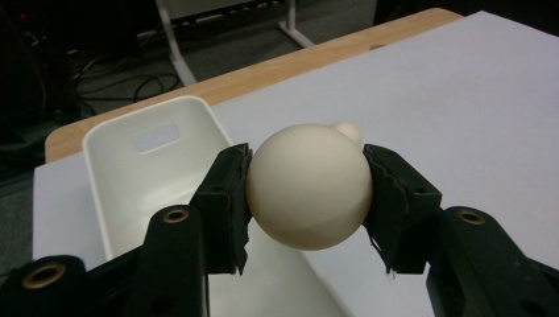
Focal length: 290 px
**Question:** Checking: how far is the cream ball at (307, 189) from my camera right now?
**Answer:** 8.0 centimetres.

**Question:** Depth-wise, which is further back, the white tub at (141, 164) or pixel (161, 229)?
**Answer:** The white tub at (141, 164).

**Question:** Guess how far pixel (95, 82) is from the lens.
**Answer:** 158.3 centimetres.

